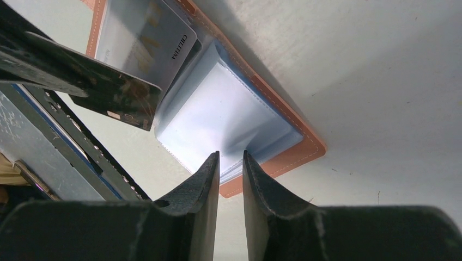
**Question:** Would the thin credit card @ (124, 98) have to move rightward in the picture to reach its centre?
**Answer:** yes

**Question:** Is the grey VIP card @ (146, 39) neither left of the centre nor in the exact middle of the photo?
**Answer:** no

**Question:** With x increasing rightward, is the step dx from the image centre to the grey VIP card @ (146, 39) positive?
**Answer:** no

